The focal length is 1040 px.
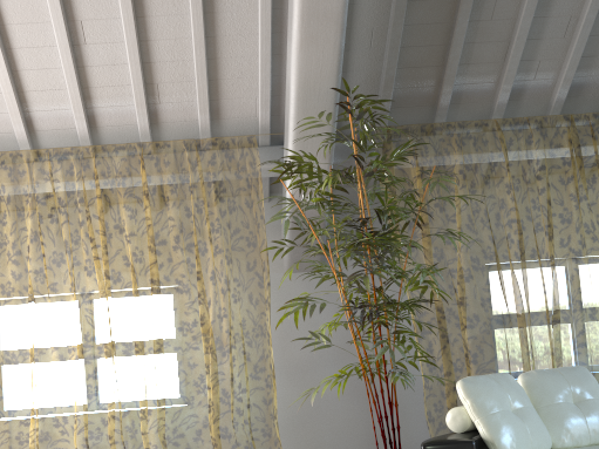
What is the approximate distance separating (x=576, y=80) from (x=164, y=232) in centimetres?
813

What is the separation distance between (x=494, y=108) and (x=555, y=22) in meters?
0.83

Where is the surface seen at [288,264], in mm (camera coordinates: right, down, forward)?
(-83, 312, 8072)

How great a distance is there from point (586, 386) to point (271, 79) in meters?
3.06

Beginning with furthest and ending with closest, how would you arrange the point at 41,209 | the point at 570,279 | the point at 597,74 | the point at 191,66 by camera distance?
the point at 41,209
the point at 570,279
the point at 597,74
the point at 191,66

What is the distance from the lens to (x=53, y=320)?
1490cm

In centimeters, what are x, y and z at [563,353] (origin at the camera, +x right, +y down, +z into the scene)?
(319, 156, 1259)

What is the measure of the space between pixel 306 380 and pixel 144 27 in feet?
9.92

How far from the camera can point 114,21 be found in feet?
21.6

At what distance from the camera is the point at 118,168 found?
47.6 ft

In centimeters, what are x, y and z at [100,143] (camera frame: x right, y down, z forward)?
(-144, -58, 753)

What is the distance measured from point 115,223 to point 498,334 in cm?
569

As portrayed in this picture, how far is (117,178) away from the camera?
1445cm

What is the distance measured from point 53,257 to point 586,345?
24.8 ft

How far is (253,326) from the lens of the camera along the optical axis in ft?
45.8

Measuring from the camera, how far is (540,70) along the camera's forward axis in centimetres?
741

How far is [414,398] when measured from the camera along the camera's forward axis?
8104 millimetres

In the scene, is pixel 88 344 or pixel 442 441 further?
pixel 88 344

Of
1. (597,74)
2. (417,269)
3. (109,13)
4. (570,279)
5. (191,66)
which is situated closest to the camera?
(417,269)

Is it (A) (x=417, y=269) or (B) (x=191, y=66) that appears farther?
(B) (x=191, y=66)

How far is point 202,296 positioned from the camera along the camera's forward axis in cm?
2028

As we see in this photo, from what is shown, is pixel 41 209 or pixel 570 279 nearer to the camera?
pixel 570 279

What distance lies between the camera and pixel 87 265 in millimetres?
14690
